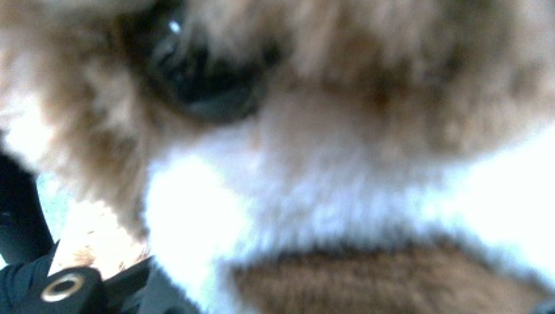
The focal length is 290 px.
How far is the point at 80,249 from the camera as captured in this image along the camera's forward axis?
213mm

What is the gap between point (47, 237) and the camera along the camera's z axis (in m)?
0.439

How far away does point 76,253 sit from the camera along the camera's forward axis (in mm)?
210

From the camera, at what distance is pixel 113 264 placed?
0.203m

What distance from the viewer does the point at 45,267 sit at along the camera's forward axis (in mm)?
323

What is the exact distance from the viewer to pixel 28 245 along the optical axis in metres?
0.411

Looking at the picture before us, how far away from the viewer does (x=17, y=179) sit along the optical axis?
0.373 meters

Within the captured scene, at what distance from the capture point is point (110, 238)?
219 mm
